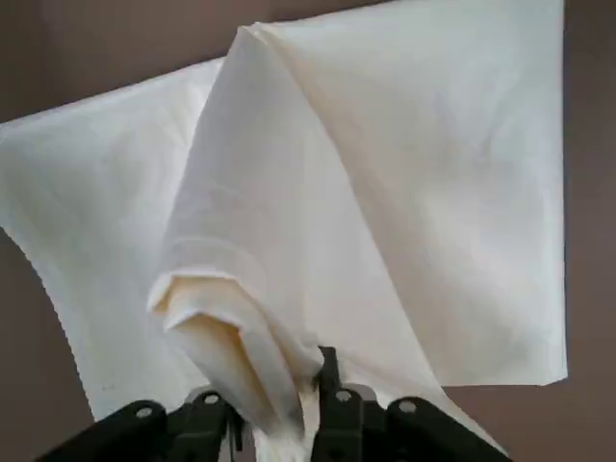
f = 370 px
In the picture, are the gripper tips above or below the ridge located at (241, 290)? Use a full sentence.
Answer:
In the picture, the gripper tips are below the ridge located at (241, 290).
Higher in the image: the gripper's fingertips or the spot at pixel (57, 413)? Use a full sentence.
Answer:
The gripper's fingertips are higher in the image.
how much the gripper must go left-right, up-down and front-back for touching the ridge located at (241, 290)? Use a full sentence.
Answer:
Expressed in the hand's own frame, the displacement to the ridge located at (241, 290) is 0.5 inches to the left, 1.6 inches up and 1.4 inches back.
